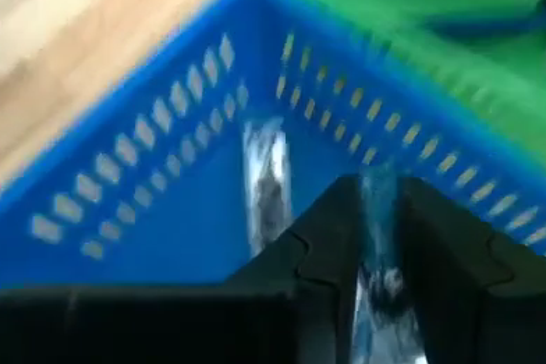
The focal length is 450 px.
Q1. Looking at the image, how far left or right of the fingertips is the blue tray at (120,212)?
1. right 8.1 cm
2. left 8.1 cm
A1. 2

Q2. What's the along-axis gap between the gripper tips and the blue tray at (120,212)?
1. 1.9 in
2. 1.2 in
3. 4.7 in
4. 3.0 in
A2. 2

